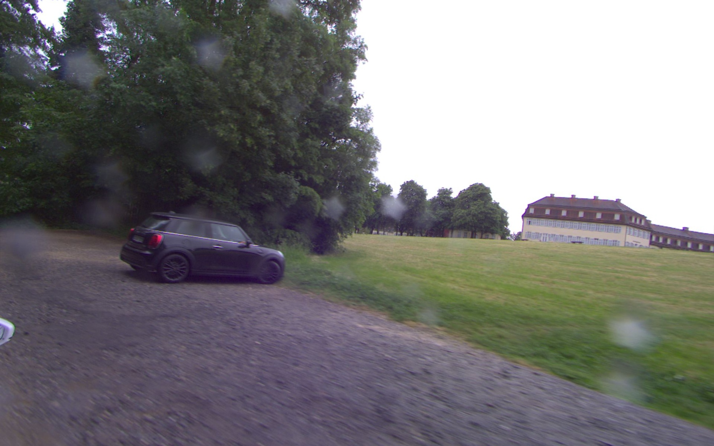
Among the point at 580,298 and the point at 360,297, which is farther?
the point at 580,298

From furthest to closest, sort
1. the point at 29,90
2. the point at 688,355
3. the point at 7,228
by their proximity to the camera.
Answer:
the point at 29,90
the point at 7,228
the point at 688,355

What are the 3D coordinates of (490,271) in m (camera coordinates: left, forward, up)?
(-6.24, 17.41, -1.78)

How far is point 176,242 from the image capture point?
299 inches

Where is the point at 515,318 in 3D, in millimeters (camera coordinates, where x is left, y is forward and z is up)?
(-3484, 8130, -1830)

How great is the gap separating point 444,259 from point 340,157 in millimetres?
8964

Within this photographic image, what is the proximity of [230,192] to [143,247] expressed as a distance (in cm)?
734

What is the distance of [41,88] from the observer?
1518 cm

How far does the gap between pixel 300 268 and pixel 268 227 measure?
6327 mm

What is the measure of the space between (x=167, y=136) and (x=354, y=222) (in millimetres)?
10522

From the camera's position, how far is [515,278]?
1610cm

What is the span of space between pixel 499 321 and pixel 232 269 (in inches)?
238

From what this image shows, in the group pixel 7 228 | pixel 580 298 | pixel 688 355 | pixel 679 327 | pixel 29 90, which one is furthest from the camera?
pixel 29 90

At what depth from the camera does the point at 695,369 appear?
6020 millimetres

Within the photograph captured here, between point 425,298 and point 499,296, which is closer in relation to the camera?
point 425,298

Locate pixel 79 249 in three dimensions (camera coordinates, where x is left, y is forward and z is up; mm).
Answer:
(8353, 10956, -482)

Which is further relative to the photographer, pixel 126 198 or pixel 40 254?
pixel 126 198

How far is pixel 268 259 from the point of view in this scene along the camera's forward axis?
9.39m

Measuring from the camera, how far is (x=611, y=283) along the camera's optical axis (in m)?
16.0

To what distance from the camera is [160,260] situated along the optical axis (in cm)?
737

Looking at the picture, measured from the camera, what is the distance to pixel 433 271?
50.8 ft

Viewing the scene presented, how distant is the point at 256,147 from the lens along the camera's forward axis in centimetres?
1375

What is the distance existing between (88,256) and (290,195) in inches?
283
